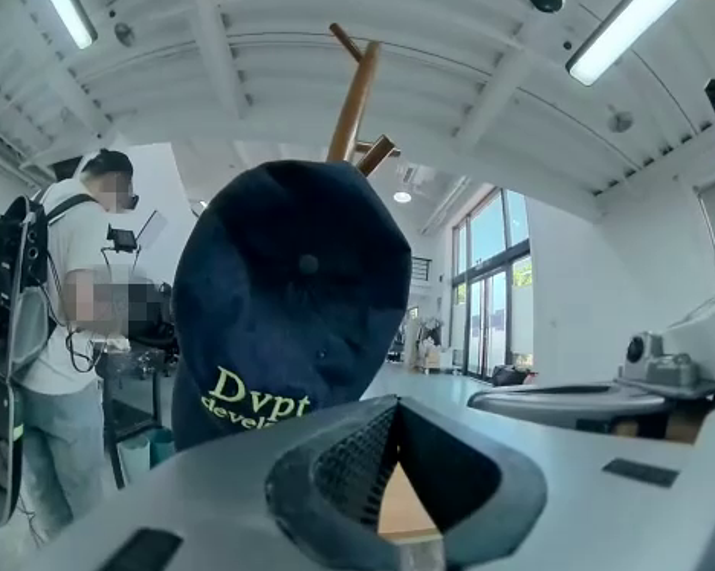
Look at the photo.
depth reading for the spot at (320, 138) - 1.6 m
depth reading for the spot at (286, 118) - 1.6 m
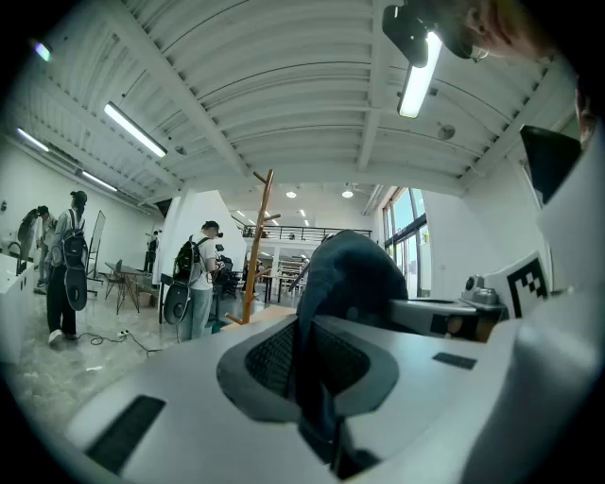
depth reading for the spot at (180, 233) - 2.4 m
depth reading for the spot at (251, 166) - 2.2 m
